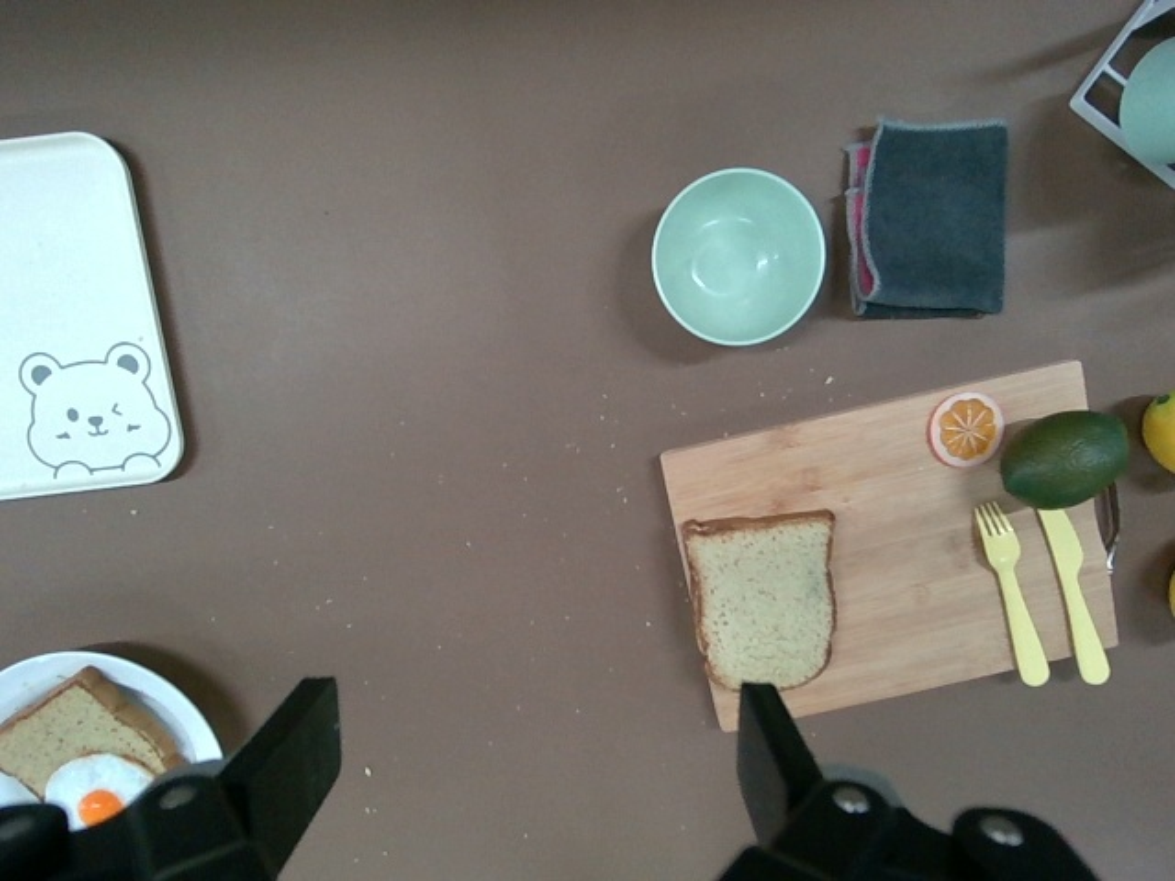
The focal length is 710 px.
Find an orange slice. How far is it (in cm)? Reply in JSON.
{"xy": [968, 421], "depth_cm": 54.0}
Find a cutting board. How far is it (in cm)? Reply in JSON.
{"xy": [920, 610], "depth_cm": 56.7}
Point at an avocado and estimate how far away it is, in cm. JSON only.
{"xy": [1071, 454], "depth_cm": 48.6}
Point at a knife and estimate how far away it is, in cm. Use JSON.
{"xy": [1058, 527], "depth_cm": 55.0}
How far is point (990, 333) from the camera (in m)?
0.55
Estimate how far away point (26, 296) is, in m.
0.55
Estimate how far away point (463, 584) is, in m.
0.58
